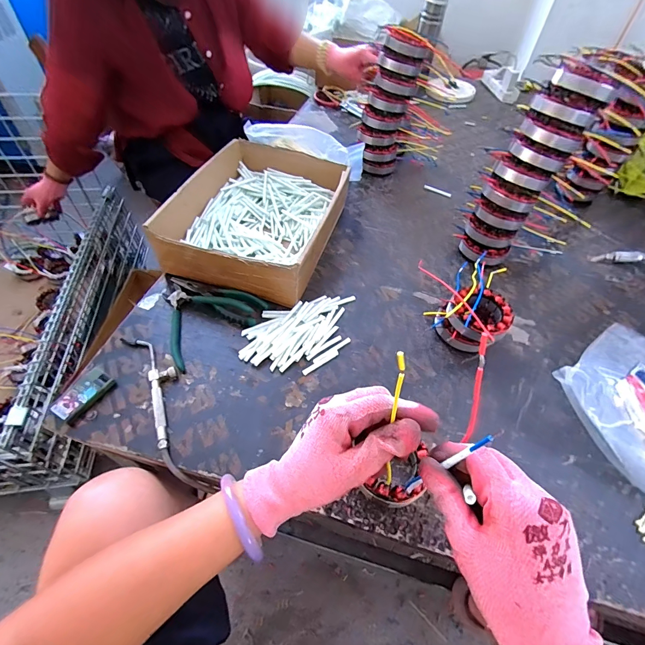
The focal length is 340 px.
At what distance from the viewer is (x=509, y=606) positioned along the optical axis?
19.0cm

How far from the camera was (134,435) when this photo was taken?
40.7cm

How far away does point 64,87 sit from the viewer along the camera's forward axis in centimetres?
82.0

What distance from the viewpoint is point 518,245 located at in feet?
2.22

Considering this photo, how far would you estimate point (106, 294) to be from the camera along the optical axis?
0.93 metres

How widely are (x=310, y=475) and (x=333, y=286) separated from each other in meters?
0.36

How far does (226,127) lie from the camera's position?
3.356 feet

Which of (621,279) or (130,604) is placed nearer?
(130,604)

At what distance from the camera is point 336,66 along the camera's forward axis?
839mm

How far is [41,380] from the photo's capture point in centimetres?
69.7

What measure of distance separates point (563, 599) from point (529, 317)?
1.523 feet

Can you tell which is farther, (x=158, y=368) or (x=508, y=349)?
(x=508, y=349)

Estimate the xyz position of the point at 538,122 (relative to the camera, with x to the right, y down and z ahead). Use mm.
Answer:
(314, -291, 502)

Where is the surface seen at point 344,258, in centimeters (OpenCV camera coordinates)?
(4.0, -11.5, 62.1)

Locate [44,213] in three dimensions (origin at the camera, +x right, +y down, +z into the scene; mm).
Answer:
(-811, -318, 1005)

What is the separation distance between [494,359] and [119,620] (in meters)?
0.50

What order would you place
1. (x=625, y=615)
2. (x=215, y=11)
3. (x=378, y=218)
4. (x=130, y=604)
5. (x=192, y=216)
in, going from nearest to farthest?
(x=130, y=604) → (x=625, y=615) → (x=192, y=216) → (x=378, y=218) → (x=215, y=11)

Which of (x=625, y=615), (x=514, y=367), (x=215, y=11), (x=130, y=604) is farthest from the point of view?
(x=215, y=11)

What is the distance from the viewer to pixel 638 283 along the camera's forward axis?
624mm

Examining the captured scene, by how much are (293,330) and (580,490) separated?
39.7cm

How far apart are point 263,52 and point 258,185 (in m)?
0.49

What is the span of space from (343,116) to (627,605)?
111.9 cm

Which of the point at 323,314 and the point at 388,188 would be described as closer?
the point at 323,314
